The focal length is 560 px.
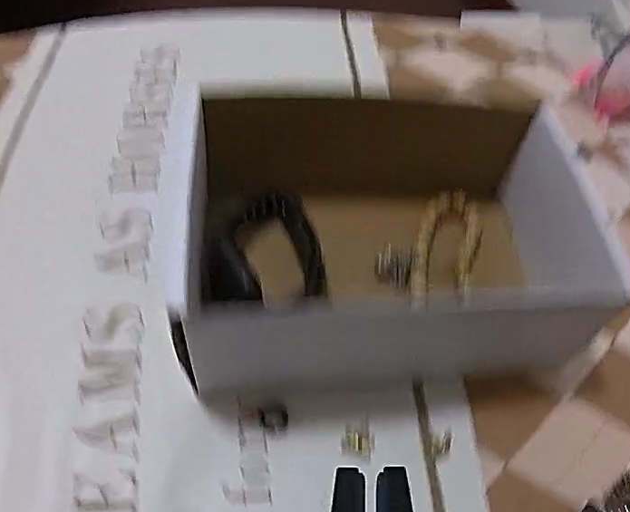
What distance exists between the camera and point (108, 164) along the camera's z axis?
308 millimetres

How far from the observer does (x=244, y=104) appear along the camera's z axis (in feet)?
0.83

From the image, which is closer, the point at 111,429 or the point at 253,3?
the point at 111,429

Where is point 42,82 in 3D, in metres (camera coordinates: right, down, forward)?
(-0.196, -0.130, 0.354)

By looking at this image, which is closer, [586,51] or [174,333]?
[174,333]

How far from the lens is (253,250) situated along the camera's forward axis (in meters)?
0.28

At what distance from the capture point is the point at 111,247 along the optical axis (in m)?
0.27

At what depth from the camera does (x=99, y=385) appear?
9.03 inches

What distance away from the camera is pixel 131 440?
0.22 m

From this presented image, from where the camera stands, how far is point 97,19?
1221 millimetres

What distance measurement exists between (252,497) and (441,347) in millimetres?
98

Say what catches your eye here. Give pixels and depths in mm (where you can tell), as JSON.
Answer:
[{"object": "gold chain", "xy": [446, 242]}, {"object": "white mat", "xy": [43, 356], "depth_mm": 234}, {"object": "open white cardboard box", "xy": [406, 338], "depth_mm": 206}, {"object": "black bracelet", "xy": [269, 247]}]

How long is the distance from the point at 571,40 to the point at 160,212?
93.0cm

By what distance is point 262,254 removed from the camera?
277 millimetres

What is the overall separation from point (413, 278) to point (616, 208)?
0.557 ft

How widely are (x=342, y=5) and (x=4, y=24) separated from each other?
0.88 metres

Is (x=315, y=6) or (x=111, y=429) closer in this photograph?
(x=111, y=429)

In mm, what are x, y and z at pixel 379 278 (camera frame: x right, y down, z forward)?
(32, 11, 275)
